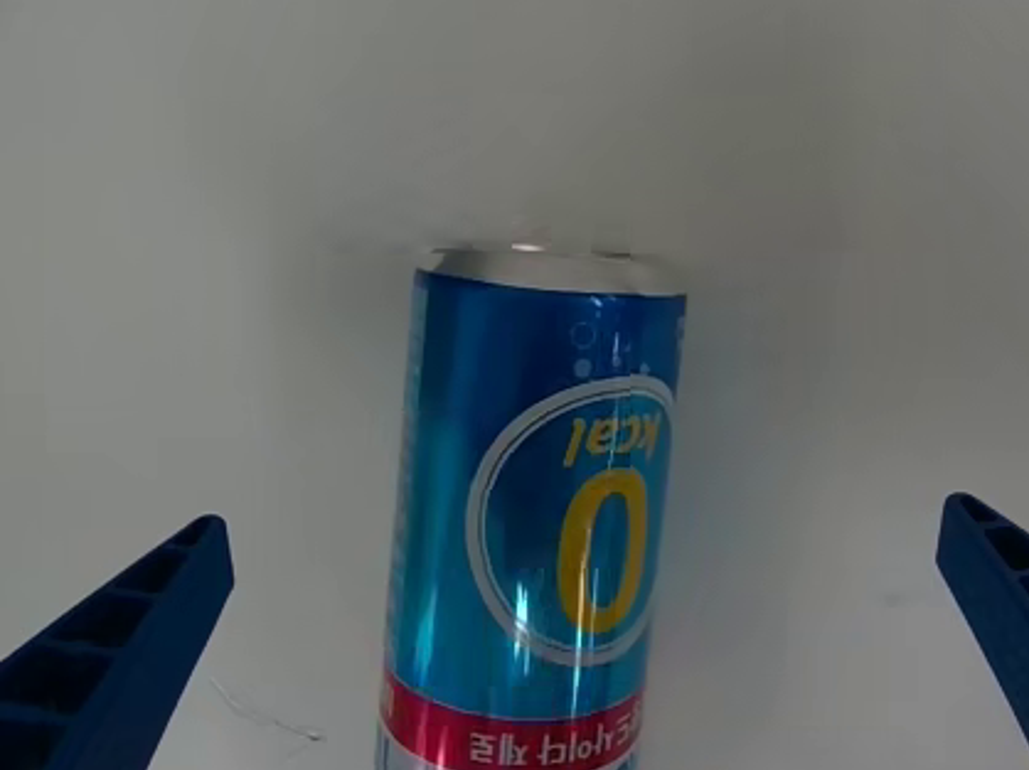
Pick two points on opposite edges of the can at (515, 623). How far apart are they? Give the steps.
Actual span ~ 4.9 cm
Edge pixels: (387, 612), (649, 635)
Span in pixels = sqrt((649 - 387)**2 + (635 - 612)**2) = 263 px
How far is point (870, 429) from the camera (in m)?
0.200
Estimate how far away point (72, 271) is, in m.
0.245
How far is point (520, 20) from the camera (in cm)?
21.4
